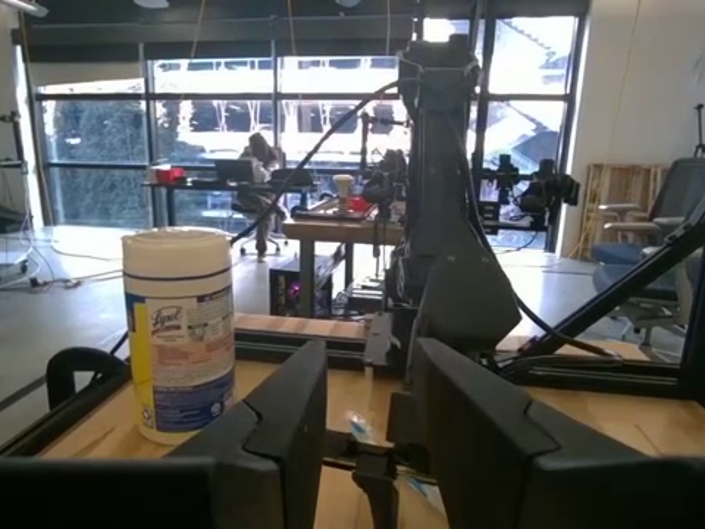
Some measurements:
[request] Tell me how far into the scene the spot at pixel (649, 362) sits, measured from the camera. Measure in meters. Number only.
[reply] 0.655
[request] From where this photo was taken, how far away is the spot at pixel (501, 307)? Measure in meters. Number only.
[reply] 0.319
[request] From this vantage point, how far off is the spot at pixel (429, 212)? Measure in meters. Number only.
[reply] 0.426
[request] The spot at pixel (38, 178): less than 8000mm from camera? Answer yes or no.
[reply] Yes.
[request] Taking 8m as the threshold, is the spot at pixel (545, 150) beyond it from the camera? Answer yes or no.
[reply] No.
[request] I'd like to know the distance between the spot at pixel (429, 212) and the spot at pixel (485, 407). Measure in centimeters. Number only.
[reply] 36.3
